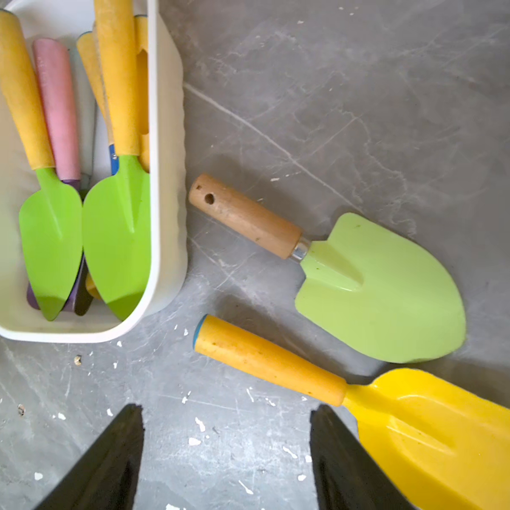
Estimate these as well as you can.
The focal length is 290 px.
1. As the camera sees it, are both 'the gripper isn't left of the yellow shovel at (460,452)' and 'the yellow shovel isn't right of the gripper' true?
No
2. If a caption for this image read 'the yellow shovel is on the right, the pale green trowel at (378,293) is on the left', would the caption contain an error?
No
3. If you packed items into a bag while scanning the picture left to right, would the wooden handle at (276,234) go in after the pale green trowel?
No
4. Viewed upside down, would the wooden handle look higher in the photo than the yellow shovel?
No
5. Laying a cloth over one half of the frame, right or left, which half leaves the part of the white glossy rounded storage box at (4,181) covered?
Left
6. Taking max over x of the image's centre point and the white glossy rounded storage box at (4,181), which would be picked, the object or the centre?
The centre
